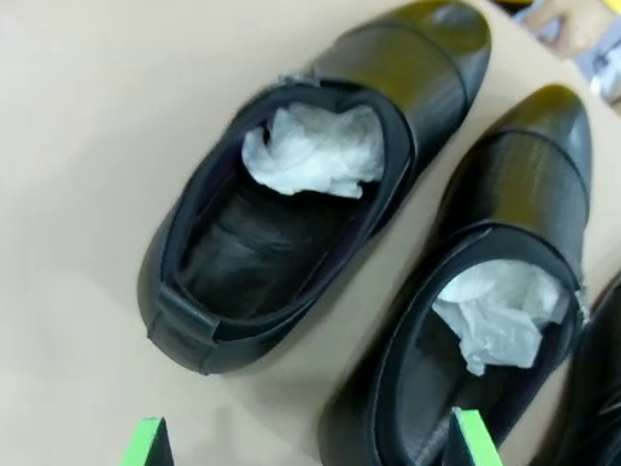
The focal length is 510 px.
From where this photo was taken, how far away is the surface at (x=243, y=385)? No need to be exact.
I'd say 0.26 meters.
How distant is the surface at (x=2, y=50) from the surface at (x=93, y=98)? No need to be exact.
Somewhere around 0.08 meters.
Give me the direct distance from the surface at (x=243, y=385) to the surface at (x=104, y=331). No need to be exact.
Approximately 0.08 meters.
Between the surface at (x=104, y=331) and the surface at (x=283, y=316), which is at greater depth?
Looks like the surface at (x=104, y=331).
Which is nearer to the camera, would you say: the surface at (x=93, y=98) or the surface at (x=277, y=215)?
The closer one is the surface at (x=277, y=215).
